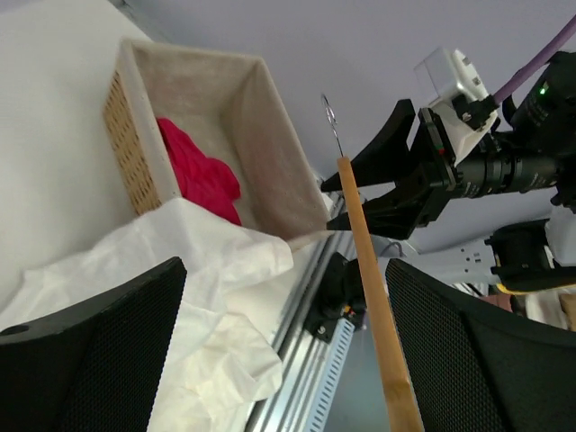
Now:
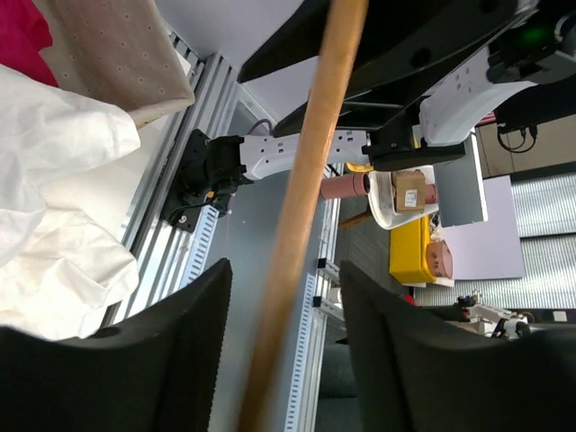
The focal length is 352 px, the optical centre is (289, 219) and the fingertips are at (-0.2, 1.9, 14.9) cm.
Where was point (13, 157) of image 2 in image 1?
[216, 273]
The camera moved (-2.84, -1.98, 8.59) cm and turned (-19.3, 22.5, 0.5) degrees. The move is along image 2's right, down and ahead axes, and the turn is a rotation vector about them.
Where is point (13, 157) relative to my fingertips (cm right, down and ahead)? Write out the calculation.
Same point in image 1: (216, 273)
Lens distortion: small, but the point shifts too little to triangulate reliably
Depth by eye ≈ 28.2 cm
Right of the camera ≈ -22.5 cm
Down from the camera ≈ -5.1 cm
From the fingertips = (right, down, depth) - fingertips = (-22.5, -5.1, 28.2) - (-0.2, 1.9, 14.9) = (-22.3, -7.0, 13.3) cm
Between the fingers? no
